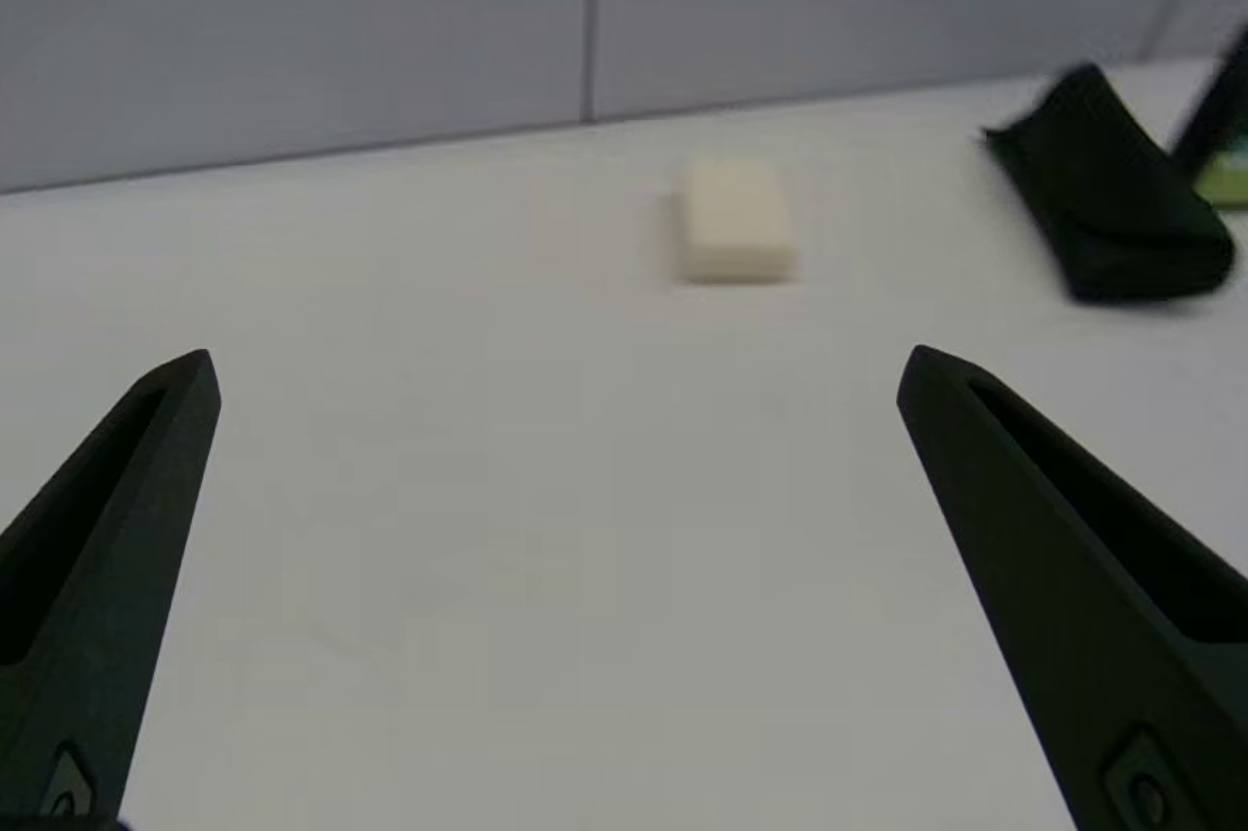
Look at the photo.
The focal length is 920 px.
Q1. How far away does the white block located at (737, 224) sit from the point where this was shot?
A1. 500 millimeters, roughly.

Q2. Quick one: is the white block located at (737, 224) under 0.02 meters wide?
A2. No.

